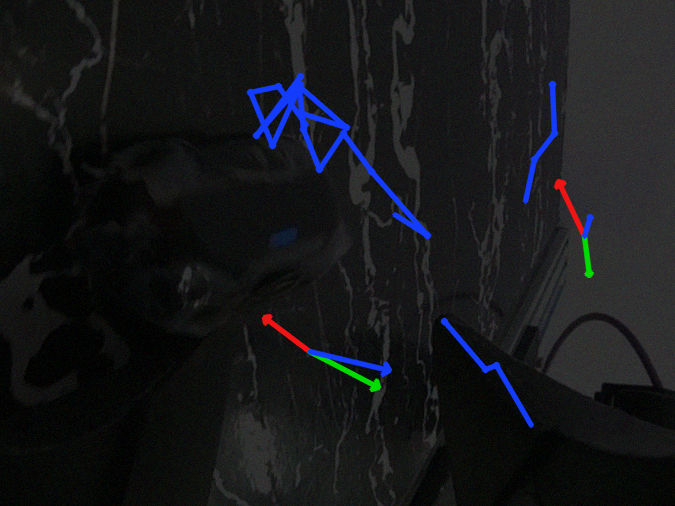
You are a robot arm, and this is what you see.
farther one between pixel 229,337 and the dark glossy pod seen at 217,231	Pixel 229,337.
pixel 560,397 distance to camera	9 centimeters.
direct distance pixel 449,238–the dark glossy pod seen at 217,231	22 centimeters.
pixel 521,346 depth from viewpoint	50 centimeters.
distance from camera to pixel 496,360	11 centimeters.
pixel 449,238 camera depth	31 centimeters.
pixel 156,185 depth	10 centimeters.
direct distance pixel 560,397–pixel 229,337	8 centimeters.
